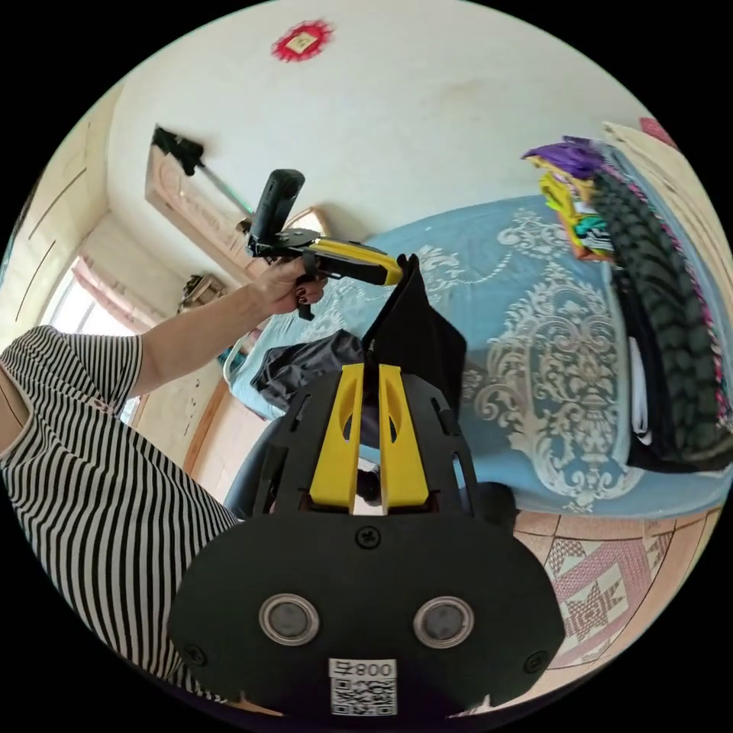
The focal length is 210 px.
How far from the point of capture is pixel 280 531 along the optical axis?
4.4 centimetres

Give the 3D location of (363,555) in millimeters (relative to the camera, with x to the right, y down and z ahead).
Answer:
(-2, 44, 41)

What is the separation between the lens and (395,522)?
0.049 meters

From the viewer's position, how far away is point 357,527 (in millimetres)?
47

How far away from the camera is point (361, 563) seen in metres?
0.039

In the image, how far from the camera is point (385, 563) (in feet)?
0.129

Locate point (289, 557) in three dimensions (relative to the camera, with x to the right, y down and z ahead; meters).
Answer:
(-0.020, 0.046, 0.039)

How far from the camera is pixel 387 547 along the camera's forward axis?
0.141ft

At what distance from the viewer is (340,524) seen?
0.157 ft

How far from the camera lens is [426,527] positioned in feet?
0.154

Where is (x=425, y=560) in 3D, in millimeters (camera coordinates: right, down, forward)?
(14, 46, 40)

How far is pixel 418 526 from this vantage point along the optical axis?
0.047 meters
